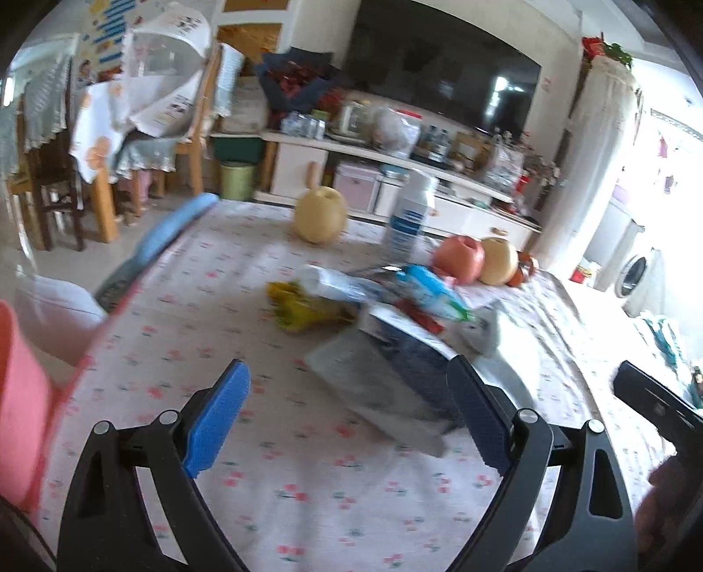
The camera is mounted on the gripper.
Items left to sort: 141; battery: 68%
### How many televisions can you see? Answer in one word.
One

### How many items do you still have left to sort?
I have 141 items left to sort.

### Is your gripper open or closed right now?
My gripper is open.

### Tell me the distance from the viewpoint to the red apple located at 459,258. Measure in cm. Digits only.
35.6

### Which object, the white bottle located at 407,220 or the floral cloth located at 220,335, has more distance to the camera?
white bottle

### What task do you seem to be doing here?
Clearing items off a table

### How far is the surface at 462,249 from me, looking through this camera (cm)? Digits only.
35.5

